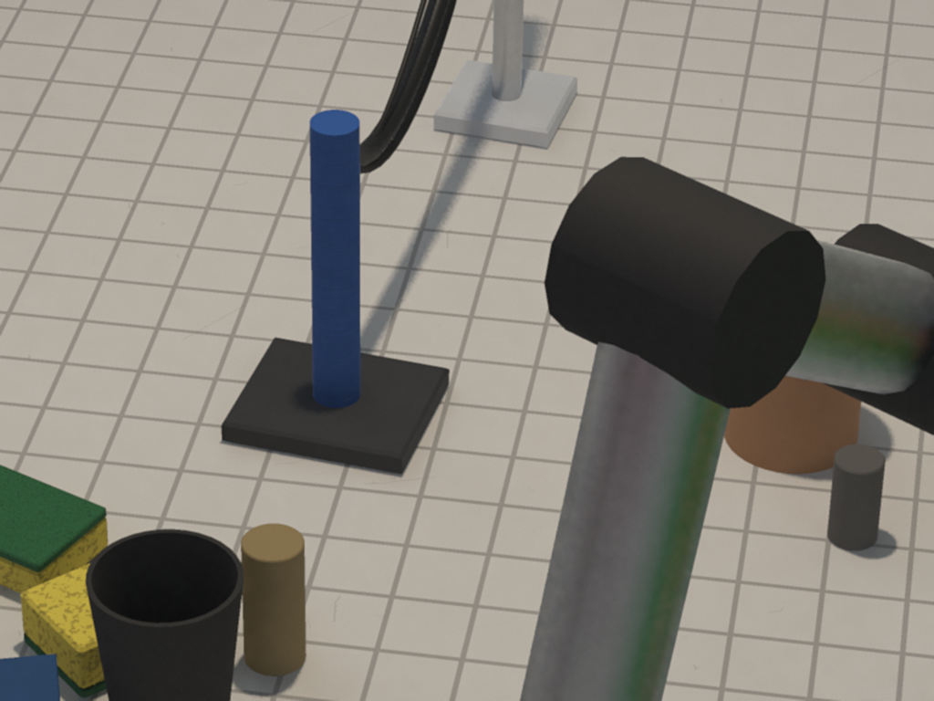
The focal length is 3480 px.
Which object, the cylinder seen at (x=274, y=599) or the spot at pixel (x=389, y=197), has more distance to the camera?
the spot at pixel (x=389, y=197)
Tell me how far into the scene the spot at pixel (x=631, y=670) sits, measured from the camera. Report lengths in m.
roughly 1.54m
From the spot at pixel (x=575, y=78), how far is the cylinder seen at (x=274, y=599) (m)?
roughly 0.66m
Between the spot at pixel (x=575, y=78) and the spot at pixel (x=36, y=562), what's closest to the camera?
the spot at pixel (x=36, y=562)
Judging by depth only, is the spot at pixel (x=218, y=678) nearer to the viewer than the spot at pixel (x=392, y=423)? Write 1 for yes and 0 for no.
1
